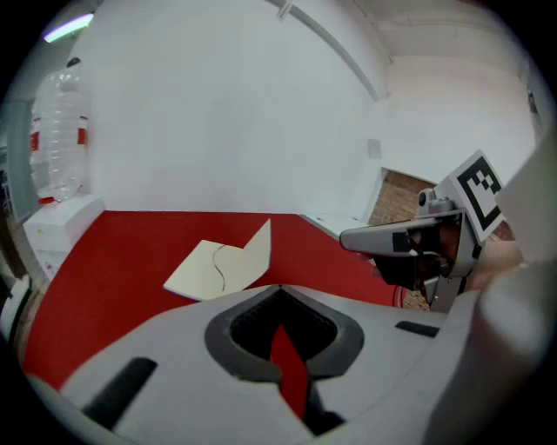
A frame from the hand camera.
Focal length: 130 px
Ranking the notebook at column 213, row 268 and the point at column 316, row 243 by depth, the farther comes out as the point at column 316, row 243.
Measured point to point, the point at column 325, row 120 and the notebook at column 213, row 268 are 108 cm apart.
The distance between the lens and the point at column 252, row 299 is 8 cm.
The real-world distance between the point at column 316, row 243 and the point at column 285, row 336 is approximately 47 cm.
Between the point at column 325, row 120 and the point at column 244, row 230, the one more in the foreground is the point at column 244, row 230.
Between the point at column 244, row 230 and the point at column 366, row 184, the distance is 148 cm.
